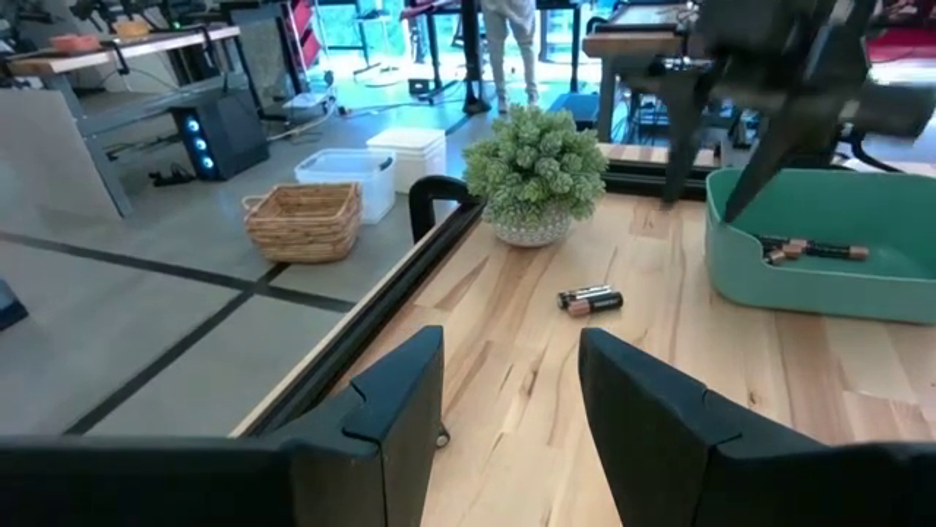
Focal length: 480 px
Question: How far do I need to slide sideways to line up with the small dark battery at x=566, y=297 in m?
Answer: right: 0.074 meters

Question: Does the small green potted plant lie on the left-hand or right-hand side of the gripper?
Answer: right

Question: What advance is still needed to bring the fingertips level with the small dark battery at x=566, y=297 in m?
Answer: 0.302 meters

